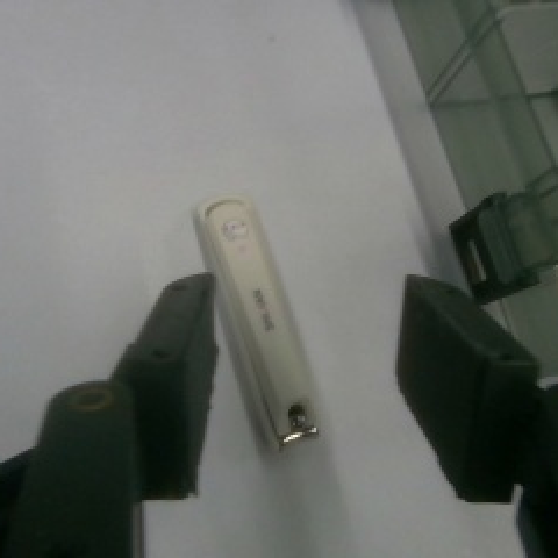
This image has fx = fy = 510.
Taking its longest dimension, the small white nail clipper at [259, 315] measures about 6.8 centimeters.
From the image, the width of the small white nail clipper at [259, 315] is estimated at 1.7 centimeters.
